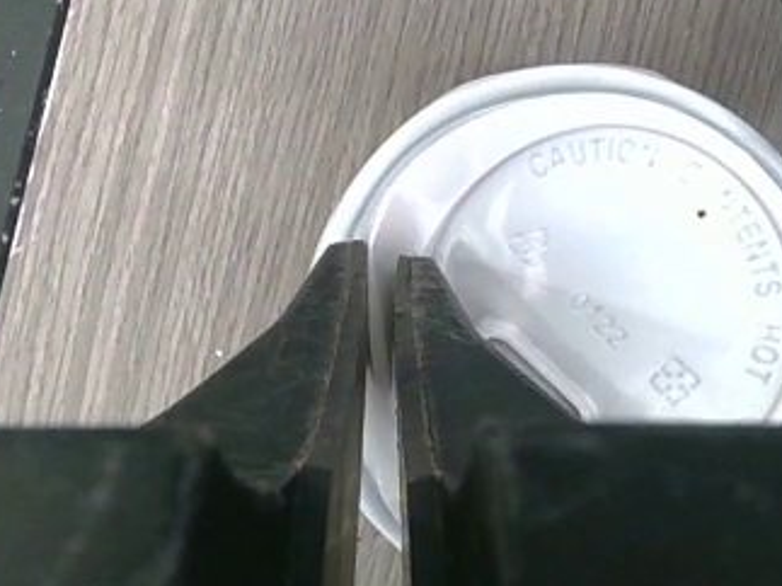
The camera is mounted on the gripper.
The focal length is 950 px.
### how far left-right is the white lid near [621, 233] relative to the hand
Right: 38 mm.

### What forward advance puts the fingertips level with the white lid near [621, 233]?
6 mm.

